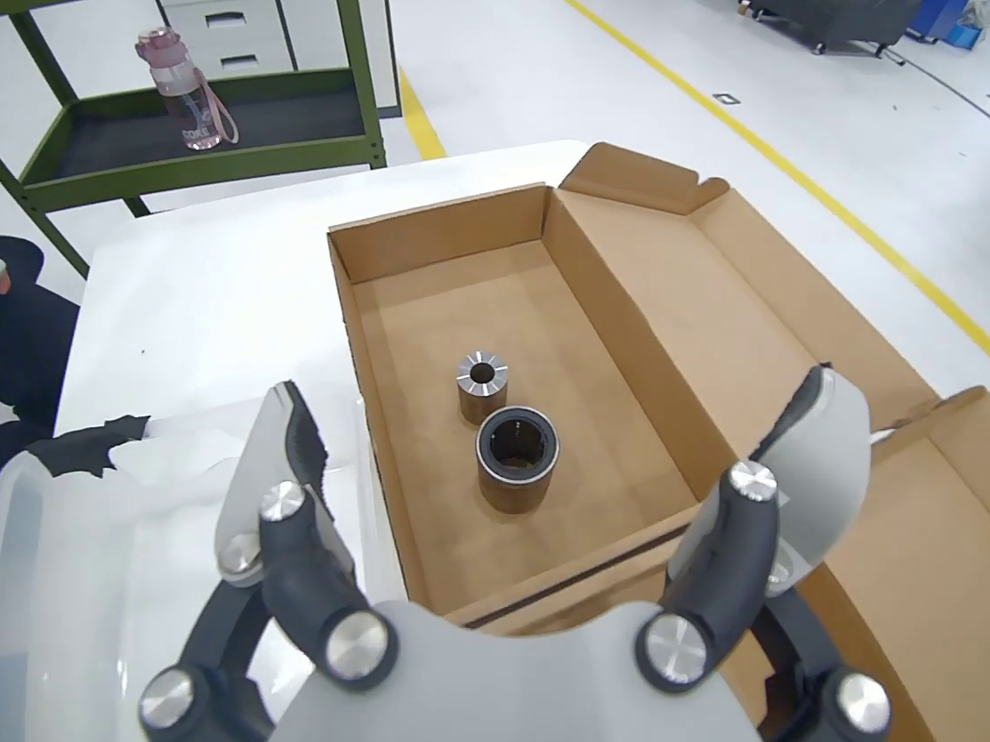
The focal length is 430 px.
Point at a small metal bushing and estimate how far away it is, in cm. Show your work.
Location: (481, 376)
Opposite edges: (457, 387), (506, 387)
Span in pixels = 506 - 457 = 49 px
Real span ≈ 3.4 cm
Distance from the camera = focal length * real span / span in pixels = 430 * 3.4 / 49 = 29.8 cm
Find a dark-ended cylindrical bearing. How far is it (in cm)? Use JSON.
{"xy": [517, 445], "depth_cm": 28.8}
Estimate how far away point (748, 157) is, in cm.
166.1
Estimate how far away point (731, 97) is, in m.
1.97
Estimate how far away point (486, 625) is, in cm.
20.7
